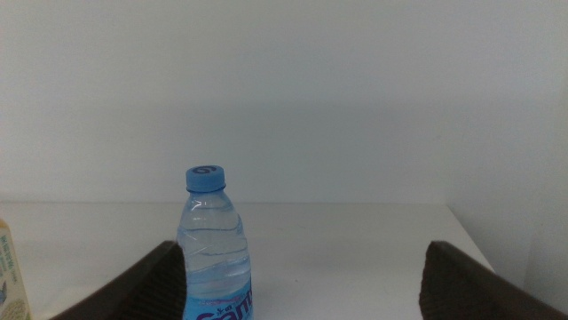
the yellow bottle left or right of hand: left
the yellow bottle depth along approach from the jaw tips (centimetres): 18.1
TCP vertical move in camera frame for the yellow bottle: down
